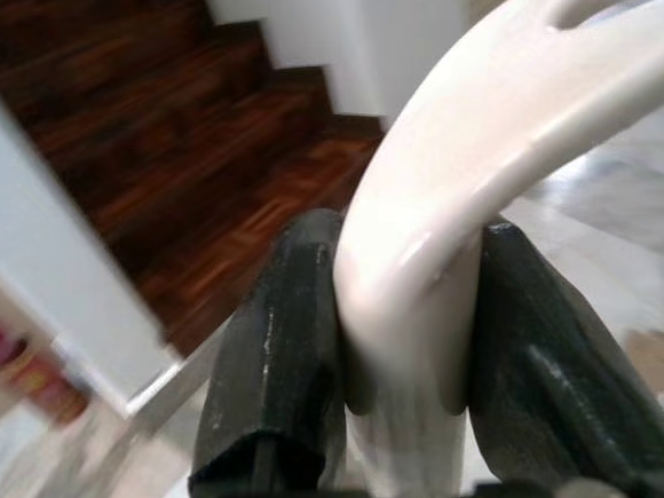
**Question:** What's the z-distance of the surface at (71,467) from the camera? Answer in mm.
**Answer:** 1035 millimeters

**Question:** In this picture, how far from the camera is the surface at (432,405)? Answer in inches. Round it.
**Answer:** 3 inches

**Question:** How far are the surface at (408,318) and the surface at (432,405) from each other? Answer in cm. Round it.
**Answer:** 2 centimeters

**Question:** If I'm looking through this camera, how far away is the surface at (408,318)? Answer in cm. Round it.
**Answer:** 6 centimeters

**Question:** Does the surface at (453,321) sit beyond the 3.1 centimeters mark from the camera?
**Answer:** yes

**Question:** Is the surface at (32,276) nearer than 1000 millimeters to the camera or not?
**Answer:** yes

